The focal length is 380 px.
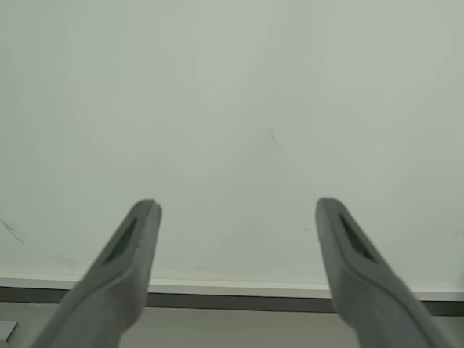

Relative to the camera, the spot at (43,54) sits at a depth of 54.5 cm.
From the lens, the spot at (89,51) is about 54.4 cm away.
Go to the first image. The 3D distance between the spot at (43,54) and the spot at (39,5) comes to 6.7 cm.
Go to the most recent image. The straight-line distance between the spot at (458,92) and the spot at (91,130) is 56.0 cm.
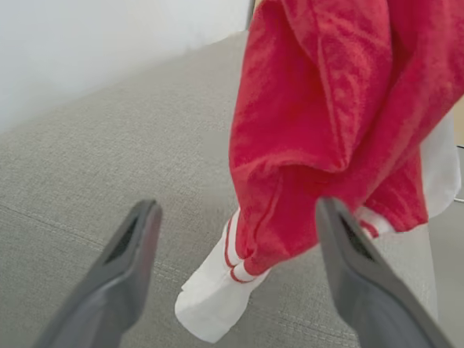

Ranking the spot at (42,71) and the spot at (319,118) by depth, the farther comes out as the spot at (42,71).
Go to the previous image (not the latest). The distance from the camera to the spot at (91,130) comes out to 59.3 cm.
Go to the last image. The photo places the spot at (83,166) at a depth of 40.6 cm.
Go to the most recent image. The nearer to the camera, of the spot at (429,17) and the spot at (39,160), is the spot at (429,17).
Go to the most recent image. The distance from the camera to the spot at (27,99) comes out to 63.7 cm.
